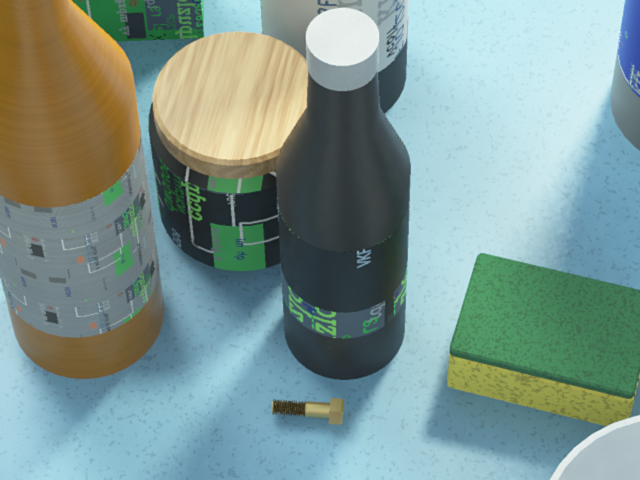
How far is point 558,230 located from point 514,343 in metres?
0.10

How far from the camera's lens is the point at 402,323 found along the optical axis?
1.08 meters

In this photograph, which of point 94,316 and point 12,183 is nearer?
point 12,183

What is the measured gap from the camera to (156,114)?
3.490ft

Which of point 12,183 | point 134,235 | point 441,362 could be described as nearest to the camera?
point 12,183

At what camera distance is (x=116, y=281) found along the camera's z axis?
1.03 meters

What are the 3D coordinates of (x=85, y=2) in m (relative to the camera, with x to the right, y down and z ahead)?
(-0.124, -0.125, 1.178)

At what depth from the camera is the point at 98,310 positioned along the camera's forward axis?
3.422 ft

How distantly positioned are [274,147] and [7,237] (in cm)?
13.5

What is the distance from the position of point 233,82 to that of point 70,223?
13.4 centimetres

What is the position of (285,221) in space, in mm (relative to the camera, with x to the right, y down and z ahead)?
(-15, -8, 1002)

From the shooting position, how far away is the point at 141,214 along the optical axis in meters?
1.02

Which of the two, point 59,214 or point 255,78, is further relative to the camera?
point 255,78

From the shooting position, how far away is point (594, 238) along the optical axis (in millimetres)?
1134

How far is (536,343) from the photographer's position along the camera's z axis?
105.7 centimetres

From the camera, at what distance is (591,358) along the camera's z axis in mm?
1053

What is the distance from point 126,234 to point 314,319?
102mm
